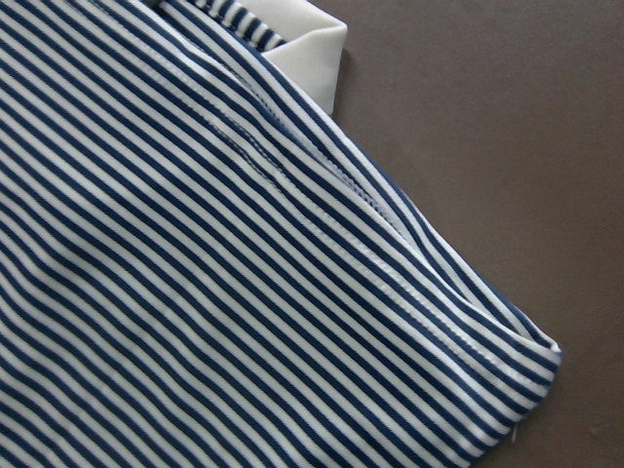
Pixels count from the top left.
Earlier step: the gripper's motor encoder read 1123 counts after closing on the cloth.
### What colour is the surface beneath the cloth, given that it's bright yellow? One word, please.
Brown

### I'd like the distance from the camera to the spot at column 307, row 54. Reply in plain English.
Roughly 173mm.

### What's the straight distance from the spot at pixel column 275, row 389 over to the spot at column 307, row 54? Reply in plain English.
Looks like 128mm.

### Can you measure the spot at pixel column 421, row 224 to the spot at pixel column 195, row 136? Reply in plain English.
Around 96mm, point to point.

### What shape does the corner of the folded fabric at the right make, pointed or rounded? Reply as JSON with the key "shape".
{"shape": "pointed"}

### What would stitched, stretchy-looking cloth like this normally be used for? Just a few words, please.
Wearing as clothing

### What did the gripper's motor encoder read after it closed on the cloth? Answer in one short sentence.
The encoder read 1123 counts.

